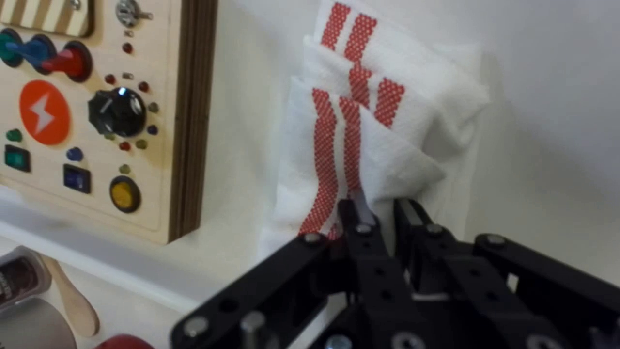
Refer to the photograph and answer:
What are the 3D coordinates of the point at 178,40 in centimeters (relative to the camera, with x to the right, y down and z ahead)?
(-6.8, -7.0, 18.4)

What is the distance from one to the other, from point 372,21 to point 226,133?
112 mm

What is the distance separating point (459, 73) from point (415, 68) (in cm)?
1.7

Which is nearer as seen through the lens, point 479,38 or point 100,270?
point 479,38

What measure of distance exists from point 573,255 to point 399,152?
0.10 meters

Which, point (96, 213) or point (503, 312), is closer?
point (503, 312)

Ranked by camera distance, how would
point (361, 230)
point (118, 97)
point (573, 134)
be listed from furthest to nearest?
1. point (118, 97)
2. point (573, 134)
3. point (361, 230)

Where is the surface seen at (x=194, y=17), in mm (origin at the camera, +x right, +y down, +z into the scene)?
(-62, -84, 189)

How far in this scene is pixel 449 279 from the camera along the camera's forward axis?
10.2 cm

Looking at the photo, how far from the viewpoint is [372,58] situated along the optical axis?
0.14 m

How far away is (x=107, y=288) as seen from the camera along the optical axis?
0.943 ft

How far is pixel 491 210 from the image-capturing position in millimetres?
172

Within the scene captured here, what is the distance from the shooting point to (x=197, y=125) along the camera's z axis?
21.3cm

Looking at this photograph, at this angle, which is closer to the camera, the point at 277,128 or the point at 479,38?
the point at 479,38

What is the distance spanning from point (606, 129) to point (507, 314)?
0.12 metres

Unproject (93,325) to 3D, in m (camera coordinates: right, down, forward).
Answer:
(-0.183, 0.126, 0.300)

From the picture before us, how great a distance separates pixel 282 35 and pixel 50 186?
7.26 inches

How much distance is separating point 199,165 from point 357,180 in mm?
115

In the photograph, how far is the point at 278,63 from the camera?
0.20m

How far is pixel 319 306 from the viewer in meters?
0.12

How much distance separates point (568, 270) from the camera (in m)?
0.11

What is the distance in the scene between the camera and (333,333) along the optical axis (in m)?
0.09

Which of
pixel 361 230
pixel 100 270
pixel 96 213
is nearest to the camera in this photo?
pixel 361 230
